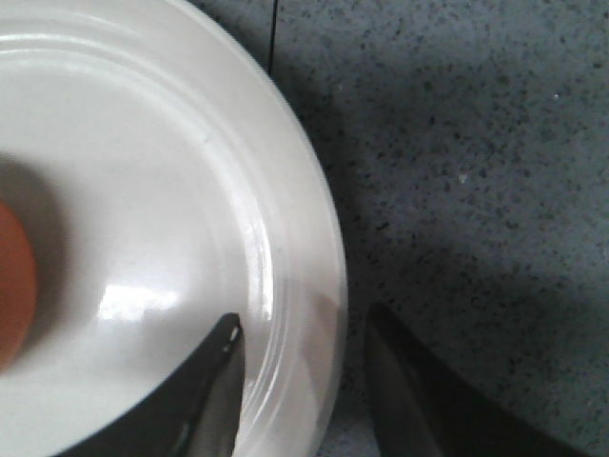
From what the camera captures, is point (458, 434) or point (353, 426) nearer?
point (458, 434)

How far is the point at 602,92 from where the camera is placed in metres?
0.16

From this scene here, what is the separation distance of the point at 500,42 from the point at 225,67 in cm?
9.4

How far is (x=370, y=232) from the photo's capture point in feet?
0.52

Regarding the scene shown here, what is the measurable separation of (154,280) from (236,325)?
2.26 inches

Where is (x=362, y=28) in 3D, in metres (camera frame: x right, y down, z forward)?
(0.021, -0.065, 0.161)

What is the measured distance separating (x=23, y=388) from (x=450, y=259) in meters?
0.15

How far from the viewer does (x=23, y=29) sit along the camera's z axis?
0.497 ft

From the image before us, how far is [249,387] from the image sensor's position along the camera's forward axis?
0.15 meters

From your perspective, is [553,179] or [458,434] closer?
[458,434]

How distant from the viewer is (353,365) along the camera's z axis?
15.6cm

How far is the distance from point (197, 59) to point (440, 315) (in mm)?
114

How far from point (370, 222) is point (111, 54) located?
101 mm

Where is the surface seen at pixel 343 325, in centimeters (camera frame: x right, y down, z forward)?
(1.2, 3.1, 13.6)

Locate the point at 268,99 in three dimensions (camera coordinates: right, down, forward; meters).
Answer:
(-0.009, -0.034, 0.136)

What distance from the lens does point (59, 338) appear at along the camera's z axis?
0.500 ft

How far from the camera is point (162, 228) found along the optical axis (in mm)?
154

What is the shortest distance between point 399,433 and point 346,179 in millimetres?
90

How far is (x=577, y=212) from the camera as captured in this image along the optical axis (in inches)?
6.32

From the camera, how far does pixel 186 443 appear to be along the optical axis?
6.4 centimetres
